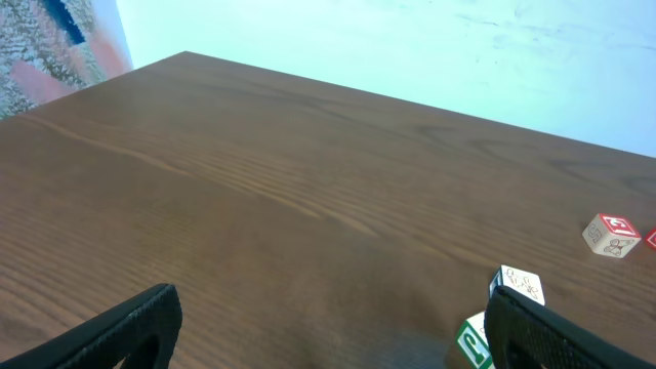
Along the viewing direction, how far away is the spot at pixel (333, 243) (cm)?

~32.0 cm

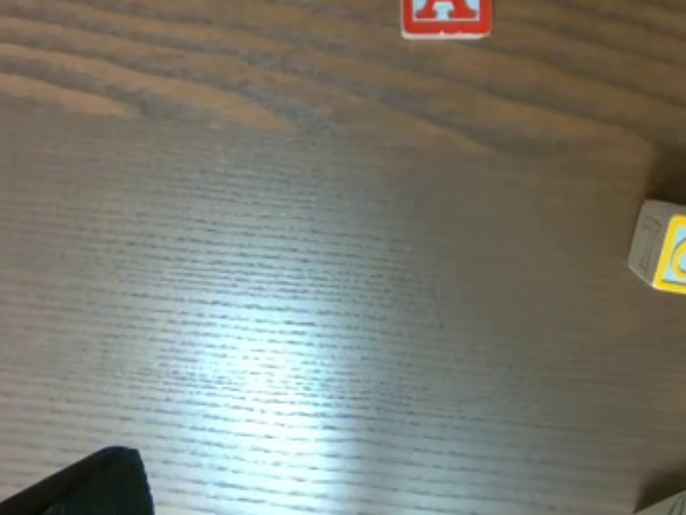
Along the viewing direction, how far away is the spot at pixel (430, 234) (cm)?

~27.2 cm

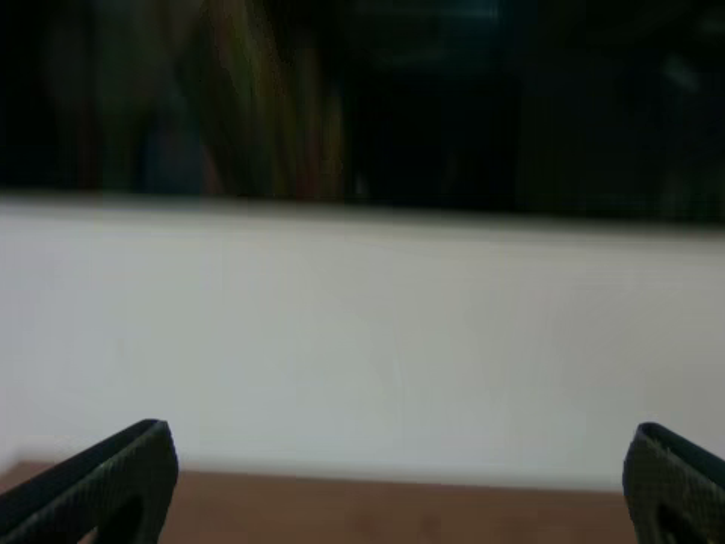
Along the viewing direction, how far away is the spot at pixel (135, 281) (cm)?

~77.6 cm

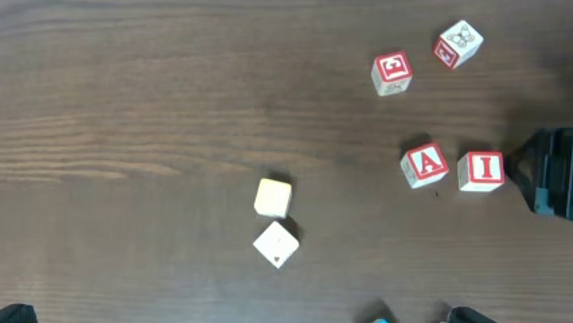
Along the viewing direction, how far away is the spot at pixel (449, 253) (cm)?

~42.3 cm

